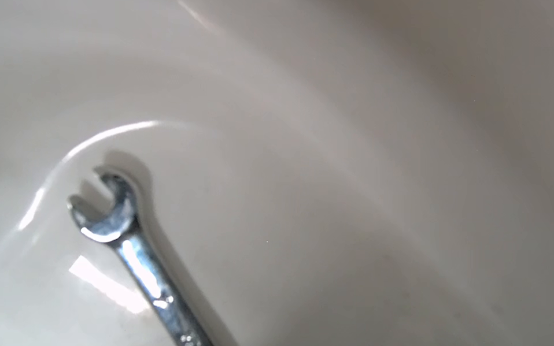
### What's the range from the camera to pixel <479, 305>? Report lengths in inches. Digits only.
3.4

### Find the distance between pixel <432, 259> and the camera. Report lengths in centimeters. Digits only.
8.5

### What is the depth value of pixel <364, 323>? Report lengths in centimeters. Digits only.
8.7

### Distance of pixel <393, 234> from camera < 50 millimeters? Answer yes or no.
No

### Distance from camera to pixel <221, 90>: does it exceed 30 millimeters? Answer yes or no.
Yes

